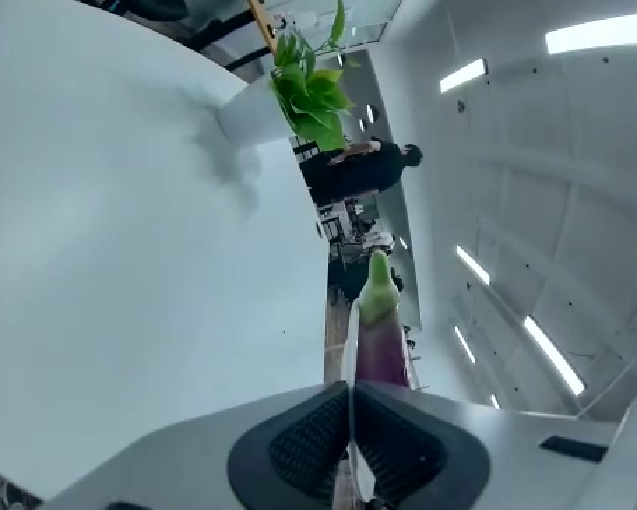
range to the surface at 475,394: 3.85 metres.
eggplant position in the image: 377,329
